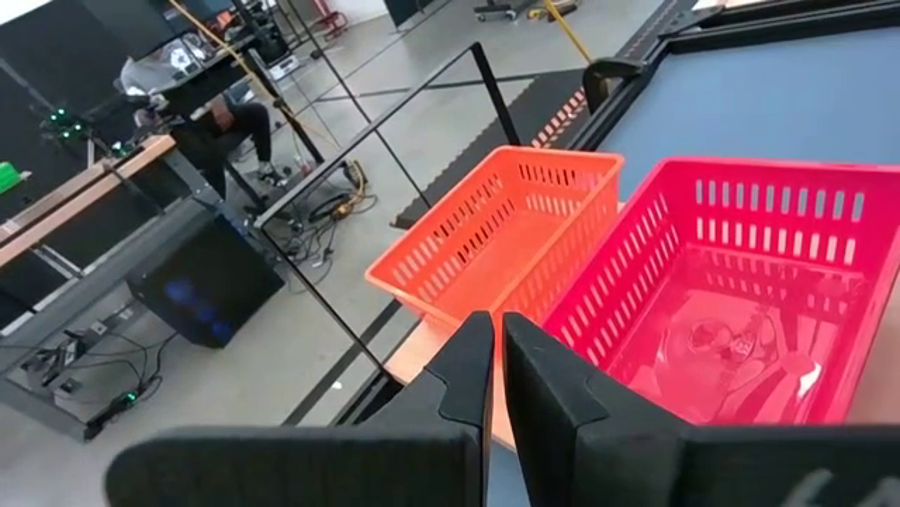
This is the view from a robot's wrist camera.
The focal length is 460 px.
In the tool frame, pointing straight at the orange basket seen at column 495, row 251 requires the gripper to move down.
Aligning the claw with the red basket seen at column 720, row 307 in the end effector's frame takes 136 mm right and 55 mm down.
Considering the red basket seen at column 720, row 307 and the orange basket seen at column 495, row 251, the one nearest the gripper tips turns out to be the red basket.
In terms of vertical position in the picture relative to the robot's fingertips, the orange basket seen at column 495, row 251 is further up.
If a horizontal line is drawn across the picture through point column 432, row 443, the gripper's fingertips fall above it.
